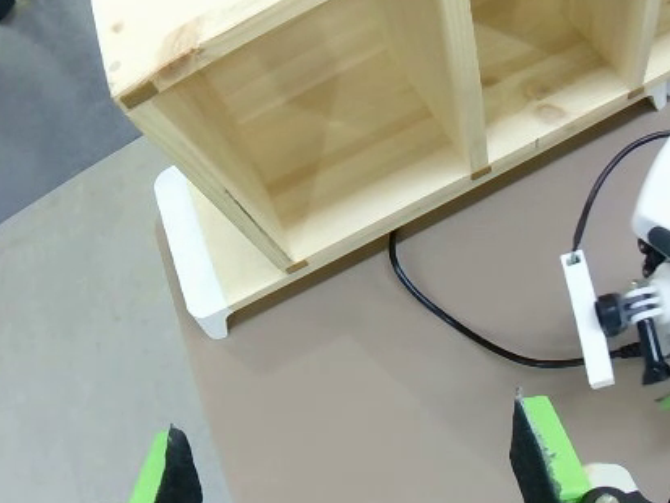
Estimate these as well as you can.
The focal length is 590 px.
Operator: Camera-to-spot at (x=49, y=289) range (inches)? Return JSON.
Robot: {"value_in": 68.9}
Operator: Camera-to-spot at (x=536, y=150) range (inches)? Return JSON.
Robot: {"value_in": 20.9}
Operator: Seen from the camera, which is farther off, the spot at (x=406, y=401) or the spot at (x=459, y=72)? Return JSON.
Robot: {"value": "spot at (x=406, y=401)"}
